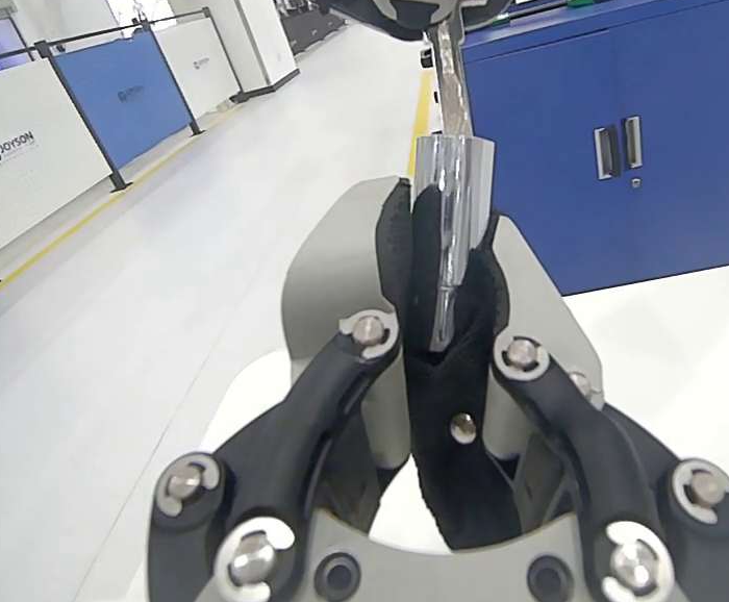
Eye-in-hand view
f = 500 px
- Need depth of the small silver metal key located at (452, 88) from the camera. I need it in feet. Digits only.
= 0.4
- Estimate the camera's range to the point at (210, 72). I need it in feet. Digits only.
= 18.1
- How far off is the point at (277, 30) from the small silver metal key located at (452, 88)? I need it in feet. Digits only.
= 22.0
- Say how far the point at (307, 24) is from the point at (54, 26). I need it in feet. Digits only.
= 10.1
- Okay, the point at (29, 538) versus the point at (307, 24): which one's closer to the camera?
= point at (29, 538)
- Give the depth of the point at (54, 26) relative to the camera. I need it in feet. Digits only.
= 18.6
